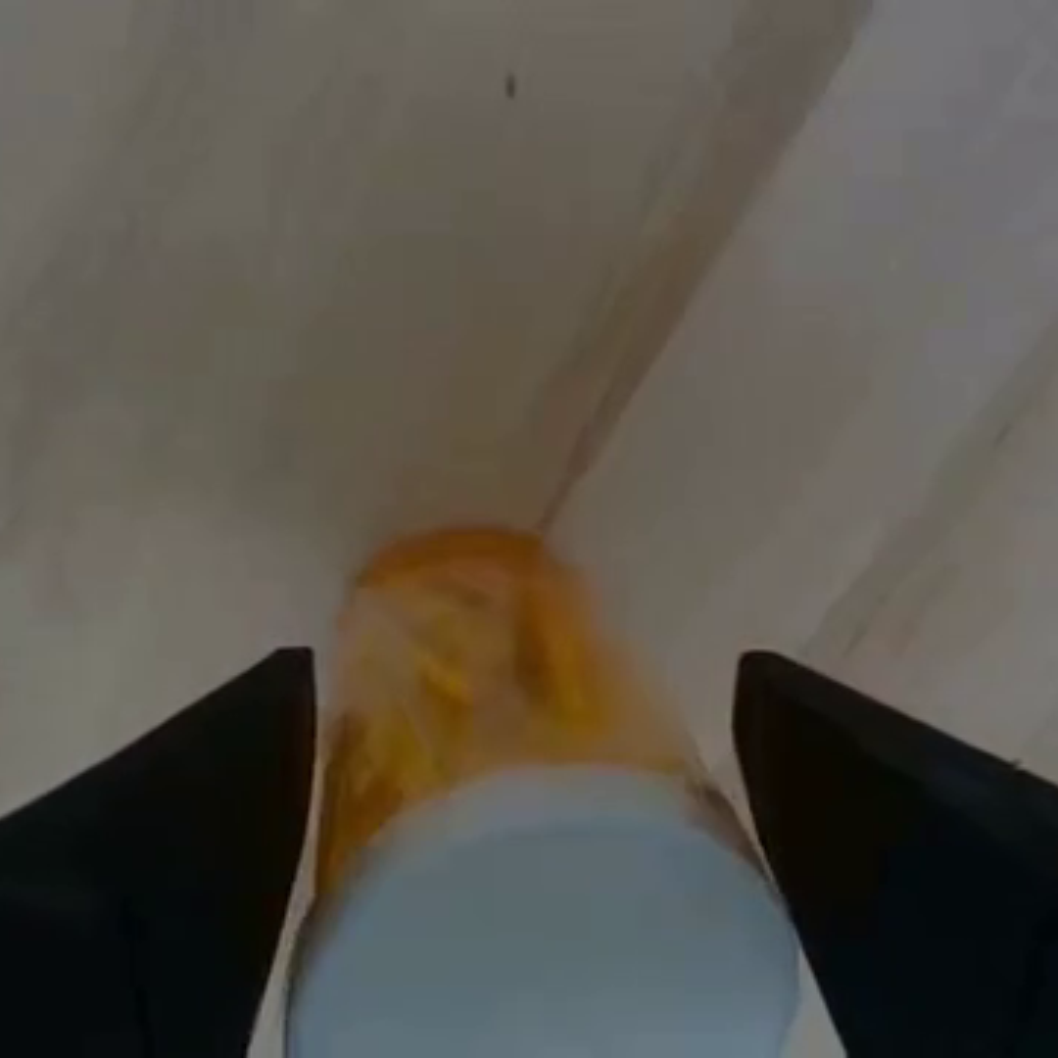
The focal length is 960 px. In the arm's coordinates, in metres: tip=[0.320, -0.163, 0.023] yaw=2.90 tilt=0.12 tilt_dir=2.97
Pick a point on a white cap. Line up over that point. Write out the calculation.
White cap: at (551, 924)
Where the gripper would land: (543, 704)
Error right in the picture ≈ -0.007 m
Error up in the picture ≈ 0.001 m
Picture right, in the arm's axes = (cos(yaw), sin(yaw)) = (cos(2.90), sin(2.90)) = (-0.971, 0.239)
Picture up, in the arm's axes = (-sin(yaw), cos(yaw)) = (-0.239, -0.971)
Move = error right × picture right + error up × picture up = -0.007 × (-0.971, 0.239) + 0.001 × (-0.239, -0.971) = (0.007, -0.003) m
Goal = tip + move = (0.320, -0.163) + (0.007, -0.003) = (0.327, -0.166) m
Length of the move = √(0.007² + (-0.003)²) = 0.008 m
Lined up before moving (within 0.02 m)? 0.008 < 0.02, so yes
